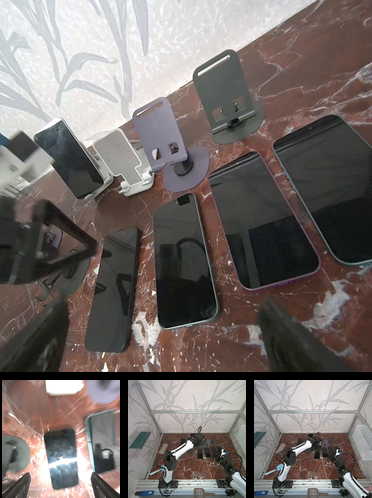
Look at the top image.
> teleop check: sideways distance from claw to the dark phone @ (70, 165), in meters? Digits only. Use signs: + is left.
0.175
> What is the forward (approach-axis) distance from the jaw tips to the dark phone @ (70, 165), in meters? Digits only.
0.331
